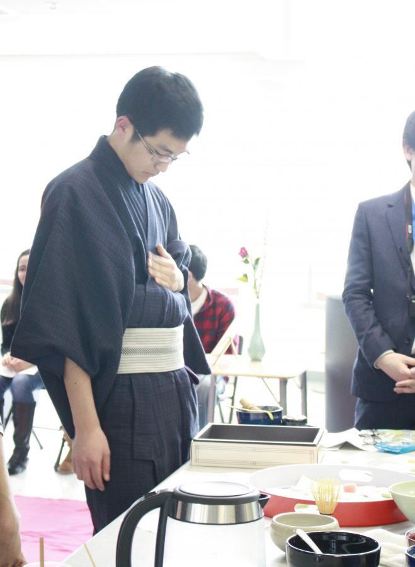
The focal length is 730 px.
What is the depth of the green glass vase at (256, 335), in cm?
426.6
